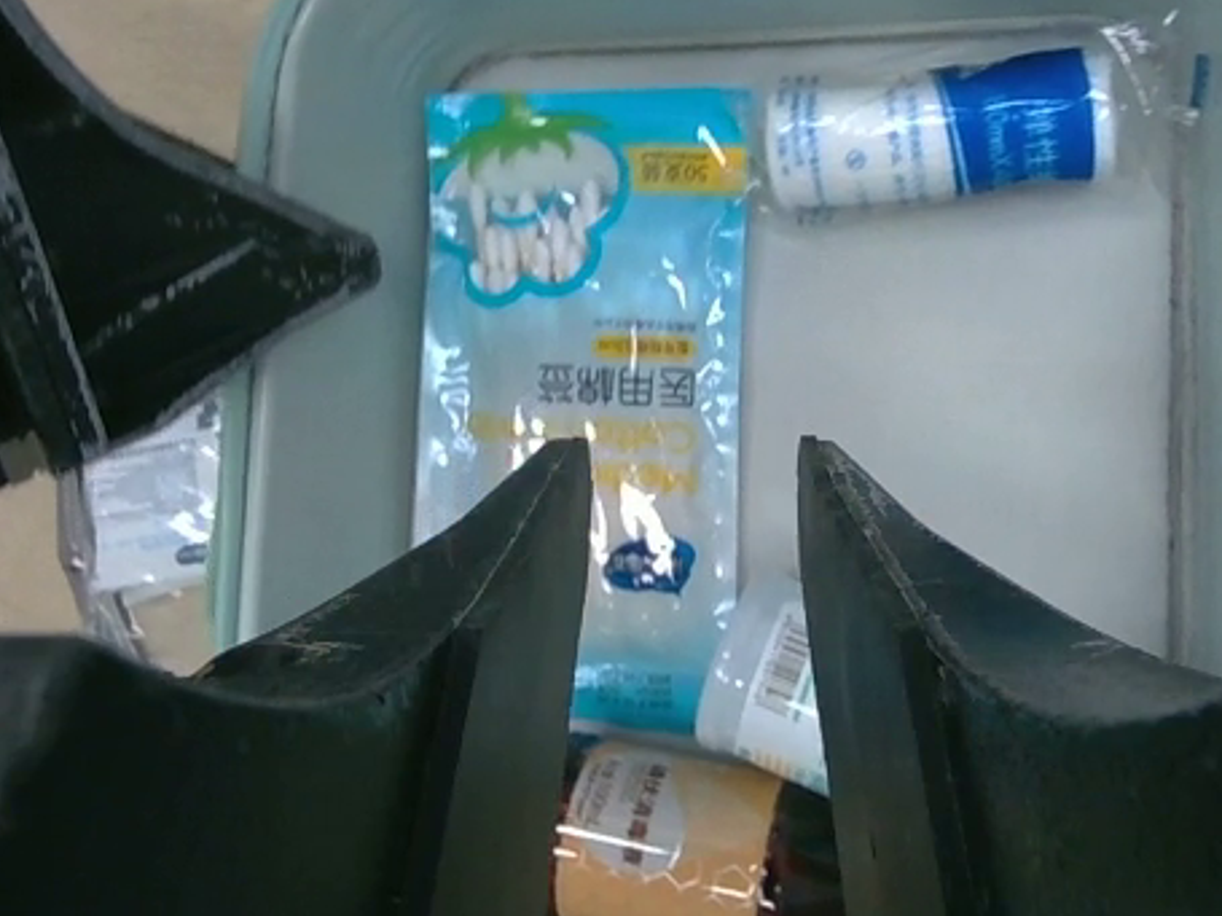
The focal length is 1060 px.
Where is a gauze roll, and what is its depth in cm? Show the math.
Position in the image: (941, 132)
Endpoints: (761, 151), (1119, 111)
Span in pixels = sqrt((1119 - 761)**2 + (151 - 111)**2) = 360 px
Actual span ~ 8.5 cm
Distance from the camera = focal length * actual span / span in pixels = 1060 * 8.5 / 360 = 25.0 cm
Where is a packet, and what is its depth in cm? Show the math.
Position in the image: (589, 210)
Endpoints: (421, 402), (738, 412)
Span in pixels = sqrt((738 - 421)**2 + (412 - 402)**2) = 317 px
Actual span ~ 8.8 cm
Distance from the camera = focal length * actual span / span in pixels = 1060 * 8.8 / 317 = 29.4 cm
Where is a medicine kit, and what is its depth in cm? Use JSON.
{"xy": [1062, 415], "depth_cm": 26.7}
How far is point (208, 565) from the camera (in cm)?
25.0
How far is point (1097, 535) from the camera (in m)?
0.265
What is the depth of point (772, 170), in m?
0.265
